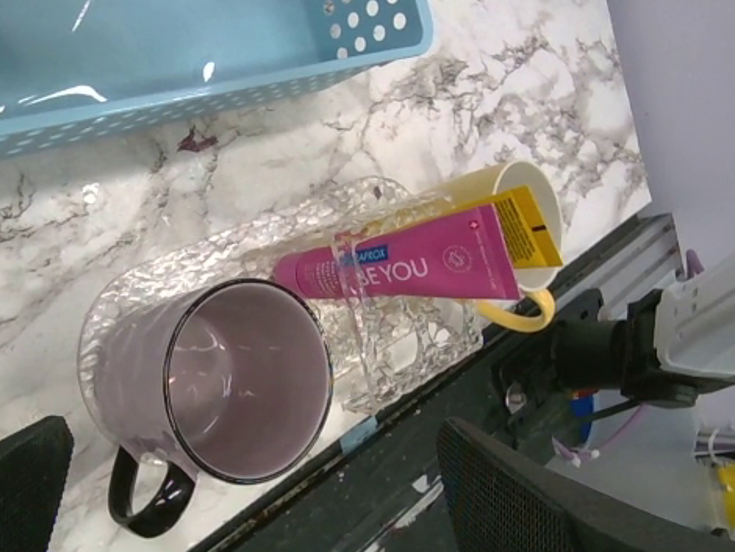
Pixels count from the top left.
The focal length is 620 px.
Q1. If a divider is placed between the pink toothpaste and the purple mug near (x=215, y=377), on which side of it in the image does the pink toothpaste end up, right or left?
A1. right

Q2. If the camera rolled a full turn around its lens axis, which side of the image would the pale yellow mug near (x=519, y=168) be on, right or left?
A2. right

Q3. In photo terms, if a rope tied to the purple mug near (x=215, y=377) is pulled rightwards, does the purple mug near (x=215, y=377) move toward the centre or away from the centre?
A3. toward the centre

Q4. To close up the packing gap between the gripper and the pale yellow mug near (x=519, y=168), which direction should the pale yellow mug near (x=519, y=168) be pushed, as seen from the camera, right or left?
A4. left

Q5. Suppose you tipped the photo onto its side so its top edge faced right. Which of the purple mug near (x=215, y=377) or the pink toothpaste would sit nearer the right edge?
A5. the pink toothpaste

